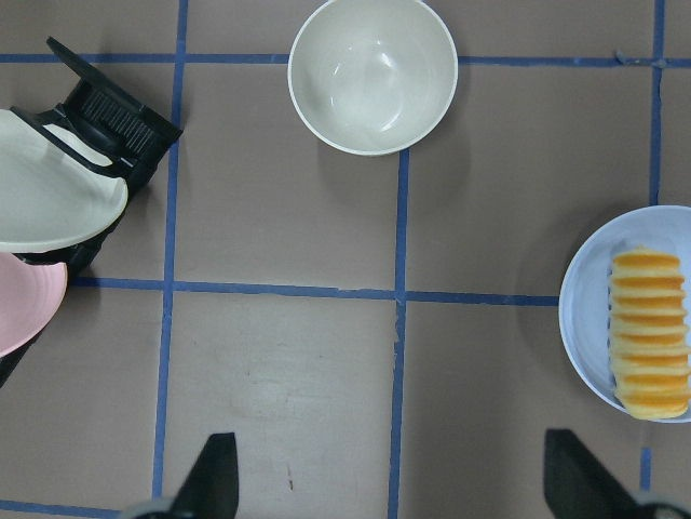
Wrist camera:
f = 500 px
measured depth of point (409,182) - 51cm.
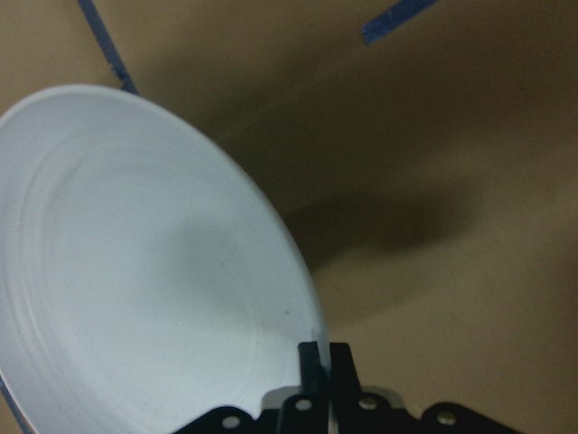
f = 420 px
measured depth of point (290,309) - 17cm.
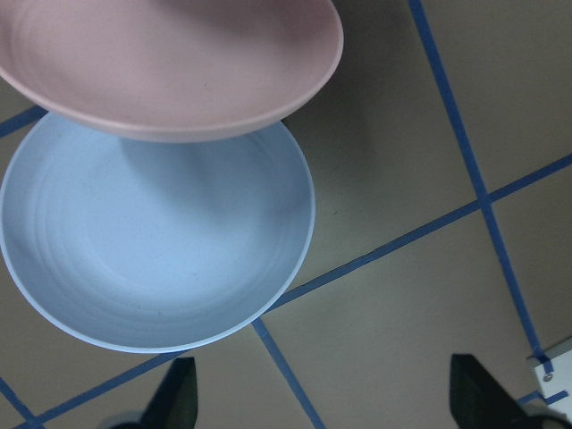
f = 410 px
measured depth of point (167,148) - 31cm.
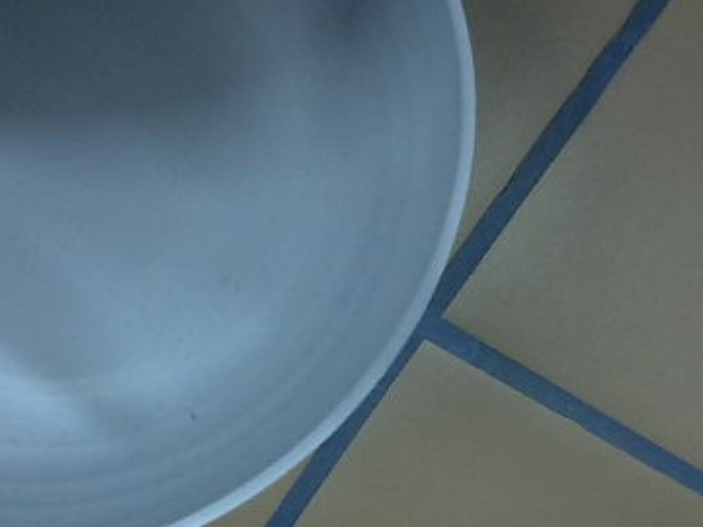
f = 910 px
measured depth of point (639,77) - 32cm.
